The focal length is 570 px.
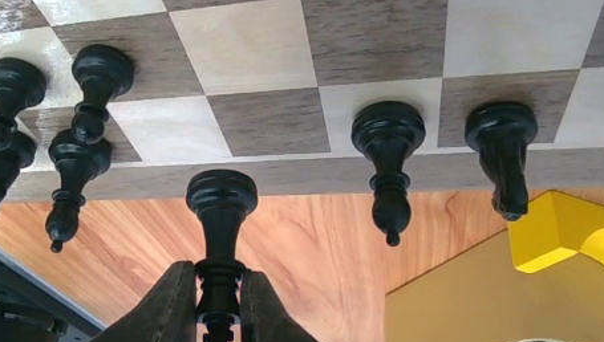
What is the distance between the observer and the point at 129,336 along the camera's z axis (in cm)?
9.3

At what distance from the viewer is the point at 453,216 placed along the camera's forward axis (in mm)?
254

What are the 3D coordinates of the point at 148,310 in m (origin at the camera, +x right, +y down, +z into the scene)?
(-0.030, 0.027, 0.107)

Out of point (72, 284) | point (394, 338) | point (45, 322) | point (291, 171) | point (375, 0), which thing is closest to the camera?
point (375, 0)

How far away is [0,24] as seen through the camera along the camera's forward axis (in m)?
0.136

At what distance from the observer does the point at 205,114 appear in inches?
6.38

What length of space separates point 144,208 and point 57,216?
10.4 cm

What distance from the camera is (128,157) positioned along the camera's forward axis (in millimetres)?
183

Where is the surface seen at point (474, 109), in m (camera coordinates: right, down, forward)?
(0.044, -0.016, 0.155)

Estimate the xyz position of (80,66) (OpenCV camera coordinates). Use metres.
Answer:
(-0.055, -0.026, 0.139)

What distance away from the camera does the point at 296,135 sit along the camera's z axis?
0.552 ft

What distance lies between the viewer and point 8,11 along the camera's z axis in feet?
0.432

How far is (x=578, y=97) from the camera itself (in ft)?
0.491

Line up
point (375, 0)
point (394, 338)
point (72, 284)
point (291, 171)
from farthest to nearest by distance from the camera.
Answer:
point (72, 284) → point (394, 338) → point (291, 171) → point (375, 0)

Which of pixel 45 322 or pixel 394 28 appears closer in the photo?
pixel 394 28

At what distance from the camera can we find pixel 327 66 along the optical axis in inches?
5.69

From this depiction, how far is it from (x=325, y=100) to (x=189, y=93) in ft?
0.121

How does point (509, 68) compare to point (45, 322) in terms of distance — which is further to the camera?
point (45, 322)

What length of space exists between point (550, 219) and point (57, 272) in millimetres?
276

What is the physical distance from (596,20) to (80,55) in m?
0.118

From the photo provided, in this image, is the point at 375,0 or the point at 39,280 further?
the point at 39,280

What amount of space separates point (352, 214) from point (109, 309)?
22.7 cm

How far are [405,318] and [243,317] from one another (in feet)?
0.719
